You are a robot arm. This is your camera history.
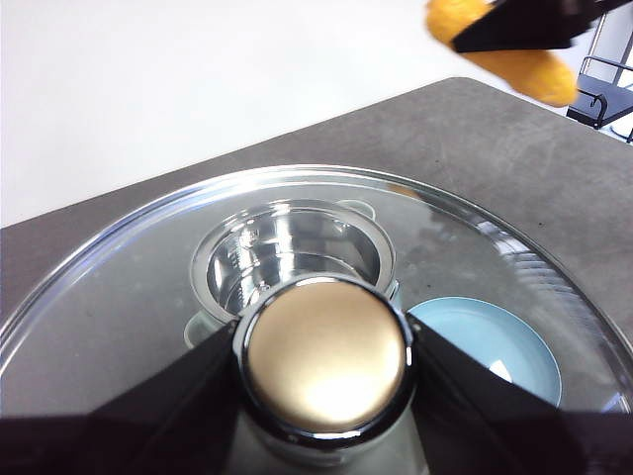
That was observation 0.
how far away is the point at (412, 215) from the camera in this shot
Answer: 20.5cm.
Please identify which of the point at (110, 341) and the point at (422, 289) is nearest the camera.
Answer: The point at (110, 341).
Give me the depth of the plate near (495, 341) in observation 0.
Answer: 56.5cm.
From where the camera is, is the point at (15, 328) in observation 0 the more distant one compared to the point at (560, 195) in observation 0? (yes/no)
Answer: No.
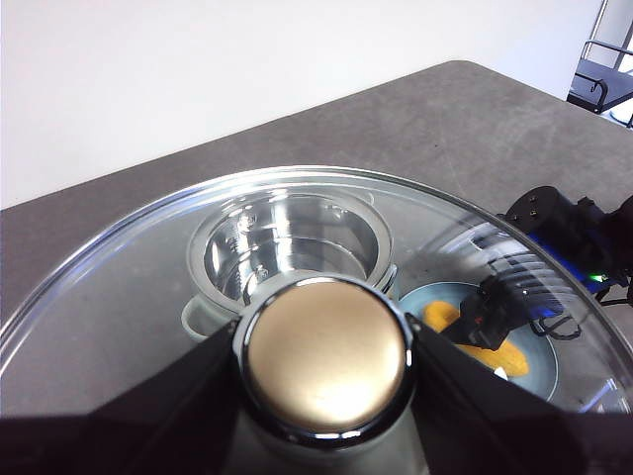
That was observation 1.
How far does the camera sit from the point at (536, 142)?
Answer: 89.3cm.
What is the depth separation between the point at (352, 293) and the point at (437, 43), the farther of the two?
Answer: 103.4cm.
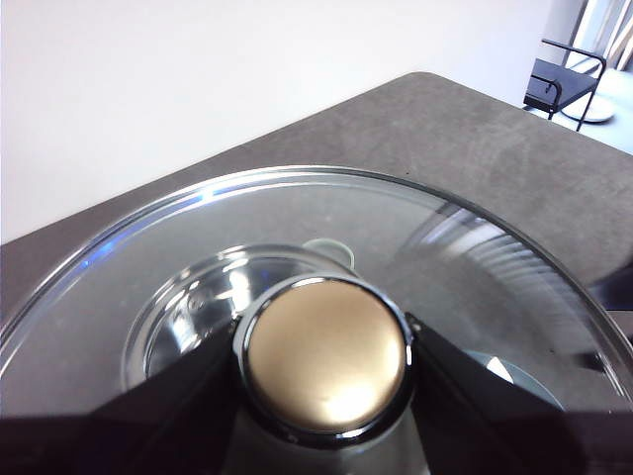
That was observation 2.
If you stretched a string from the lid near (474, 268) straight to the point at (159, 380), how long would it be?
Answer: 13.2cm.
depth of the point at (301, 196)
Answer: 19.8cm.
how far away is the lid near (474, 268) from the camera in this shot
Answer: 18.2cm.
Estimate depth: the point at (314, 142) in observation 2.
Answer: 90.2cm.
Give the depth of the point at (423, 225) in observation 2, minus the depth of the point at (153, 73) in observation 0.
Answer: -60.0cm.
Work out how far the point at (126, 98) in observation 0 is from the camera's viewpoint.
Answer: 79.0cm.
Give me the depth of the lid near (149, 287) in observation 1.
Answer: 17.7cm.
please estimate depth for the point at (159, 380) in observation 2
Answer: 9.1cm.
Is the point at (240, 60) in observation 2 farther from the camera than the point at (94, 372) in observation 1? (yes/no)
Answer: Yes.
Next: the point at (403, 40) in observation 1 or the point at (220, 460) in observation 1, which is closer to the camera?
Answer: The point at (220, 460) in observation 1.
